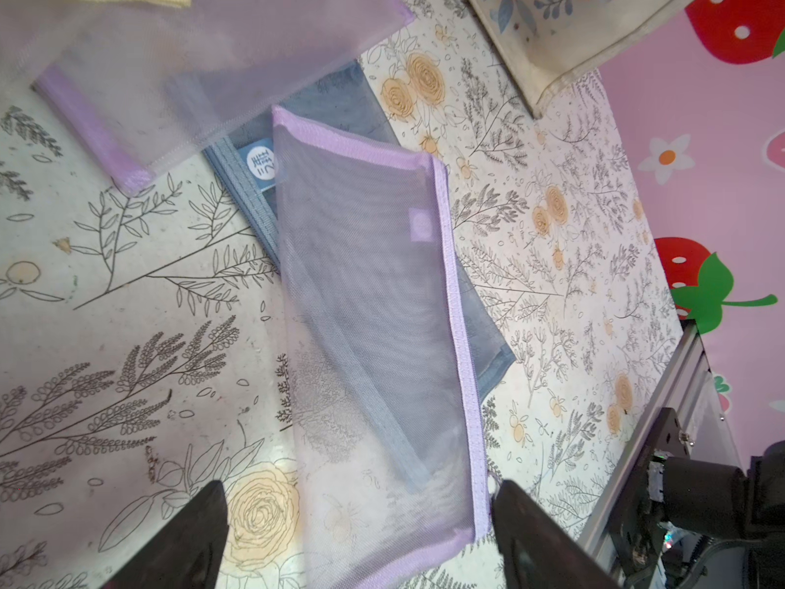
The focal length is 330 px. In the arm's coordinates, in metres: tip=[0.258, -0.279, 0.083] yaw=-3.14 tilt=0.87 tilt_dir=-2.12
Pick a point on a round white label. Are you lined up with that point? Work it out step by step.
Round white label: pixel (261, 160)
Where the gripper would land if lowered straight down: (285, 453)
Gap right in the image: about -0.023 m
Gap up in the image: about 0.133 m
Image right, in the arm's axes = (cos(yaw), sin(yaw)) = (cos(-3.14), sin(-3.14)) = (-1.000, -0.002)
Image up, in the arm's axes = (-sin(yaw), cos(yaw)) = (0.002, -1.000)
Move = gap right * image right + gap up * image up = -0.023 * (-1.000, -0.002) + 0.133 * (0.002, -1.000) = (0.023, -0.133) m
Target = tip + move = (0.258, -0.279) + (0.023, -0.133) = (0.281, -0.412) m
Distance to move = sqrt(0.023^2 + (-0.133)^2) = 0.135 m
Lined up (within 0.02 m)? 0.135 >= 0.02, so no
